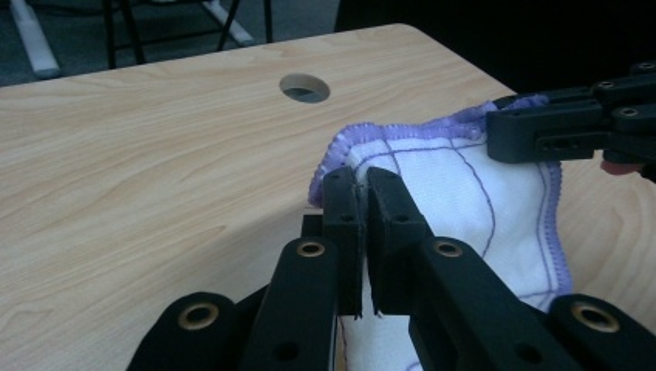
which is deeper the surface at (62, 133) or the surface at (276, 288)
surface at (62, 133)
Is the surface at (393, 308) or is the surface at (27, 62) the farther one from the camera?
surface at (27, 62)
Judge whether the surface at (42, 107) lies more than 11 cm away from the camera. Reply YES or NO.
YES
Would you say the surface at (98, 200) or the surface at (218, 139) is farther from the camera?
surface at (218, 139)
What is the direct line distance between the surface at (62, 133) and the surface at (27, 62)? Give it in centimeters. Just the number.
133.6
